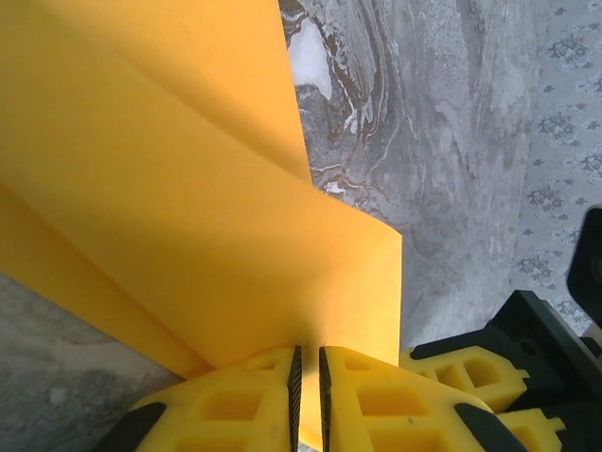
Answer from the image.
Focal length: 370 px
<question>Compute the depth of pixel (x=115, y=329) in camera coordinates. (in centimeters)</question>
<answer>approx. 6.3 cm</answer>
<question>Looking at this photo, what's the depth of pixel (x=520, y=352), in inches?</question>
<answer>approx. 5.3 in</answer>
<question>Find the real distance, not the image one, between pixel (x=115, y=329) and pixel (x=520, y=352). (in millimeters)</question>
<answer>approx. 137 mm</answer>
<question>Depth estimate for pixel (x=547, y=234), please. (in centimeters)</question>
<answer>approx. 58.8 cm</answer>
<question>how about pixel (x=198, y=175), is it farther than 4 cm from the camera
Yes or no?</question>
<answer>yes</answer>
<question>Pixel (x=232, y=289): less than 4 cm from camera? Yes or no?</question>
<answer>no</answer>
